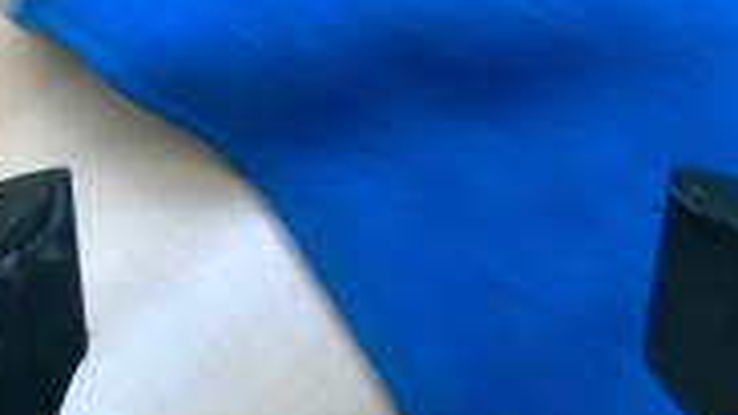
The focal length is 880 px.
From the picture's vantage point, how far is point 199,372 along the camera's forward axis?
0.517 ft

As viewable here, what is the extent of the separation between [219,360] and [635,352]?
75 millimetres

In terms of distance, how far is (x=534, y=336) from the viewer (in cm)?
16.0

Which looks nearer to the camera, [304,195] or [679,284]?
[679,284]

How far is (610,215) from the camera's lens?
17.1 centimetres

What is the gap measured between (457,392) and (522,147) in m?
0.053

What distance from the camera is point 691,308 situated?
0.332 feet

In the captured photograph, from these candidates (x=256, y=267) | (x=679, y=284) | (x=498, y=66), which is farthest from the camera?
(x=498, y=66)

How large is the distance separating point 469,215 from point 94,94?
83 mm

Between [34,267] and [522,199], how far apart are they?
106 millimetres

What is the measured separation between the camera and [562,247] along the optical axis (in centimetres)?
16.8

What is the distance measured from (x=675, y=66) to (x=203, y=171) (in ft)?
0.326

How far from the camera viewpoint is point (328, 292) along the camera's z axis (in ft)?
0.539

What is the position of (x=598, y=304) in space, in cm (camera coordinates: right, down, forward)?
(4.2, 1.8, 16.3)

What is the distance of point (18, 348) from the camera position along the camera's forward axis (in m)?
0.084

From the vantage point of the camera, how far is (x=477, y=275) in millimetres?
166

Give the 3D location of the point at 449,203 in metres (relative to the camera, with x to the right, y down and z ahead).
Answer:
(0.015, -0.001, 0.173)

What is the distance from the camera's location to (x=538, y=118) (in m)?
0.181

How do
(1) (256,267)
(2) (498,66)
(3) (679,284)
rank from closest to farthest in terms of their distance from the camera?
(3) (679,284) → (1) (256,267) → (2) (498,66)

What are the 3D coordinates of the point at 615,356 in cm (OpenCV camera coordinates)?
(4.4, 2.7, 15.9)

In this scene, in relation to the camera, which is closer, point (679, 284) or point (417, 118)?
point (679, 284)
